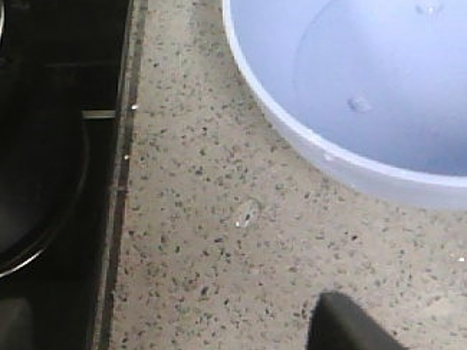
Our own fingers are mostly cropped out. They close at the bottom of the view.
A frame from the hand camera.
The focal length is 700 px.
What is the vertical displacement of the light blue bowl at [430, 13] from the gripper axis in the tool frame in mm?
23 millimeters up
The light blue bowl at [430, 13]: how far in front of the fingers, along the direction the hand points in mm?
196 millimeters
Does the light blue bowl at [430, 13] appear on the left or right relative to the tool tip?
right
